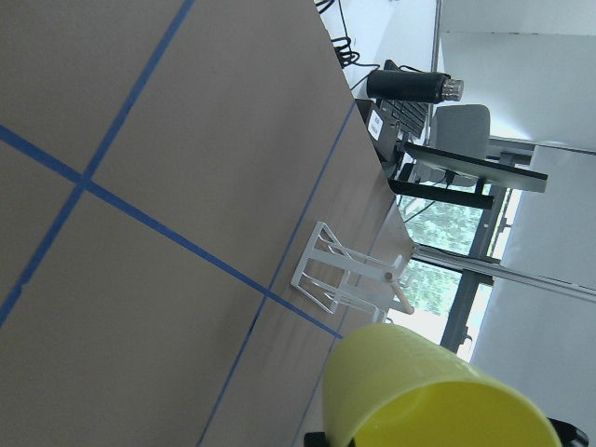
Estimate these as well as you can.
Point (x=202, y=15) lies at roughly 46.9 cm from the camera.
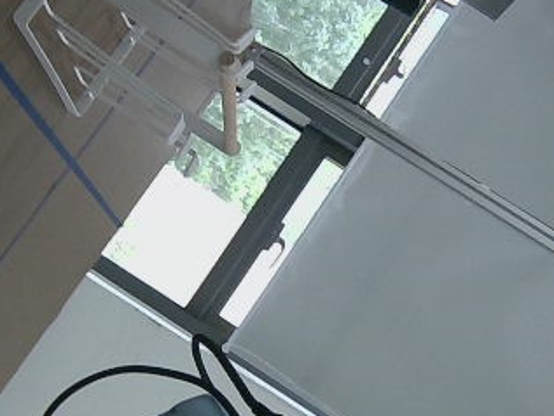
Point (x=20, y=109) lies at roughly 78.9 cm from the camera.
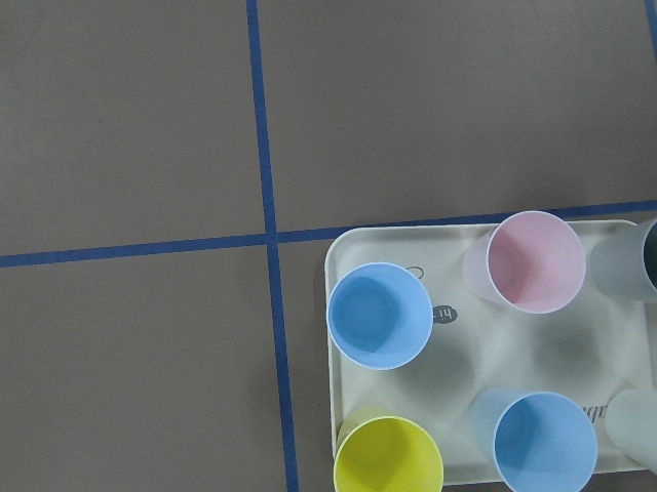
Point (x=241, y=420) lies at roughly 40.2 cm from the camera.
